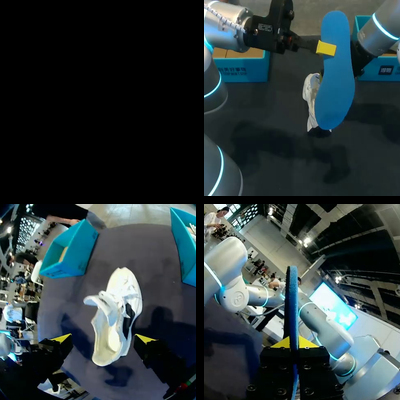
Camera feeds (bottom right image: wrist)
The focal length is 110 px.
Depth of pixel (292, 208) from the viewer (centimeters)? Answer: 438.9 cm
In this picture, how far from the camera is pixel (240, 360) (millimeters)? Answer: 506 mm
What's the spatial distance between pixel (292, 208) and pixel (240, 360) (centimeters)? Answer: 702.1 cm
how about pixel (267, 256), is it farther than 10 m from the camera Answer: no
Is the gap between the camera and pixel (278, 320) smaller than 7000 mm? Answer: yes
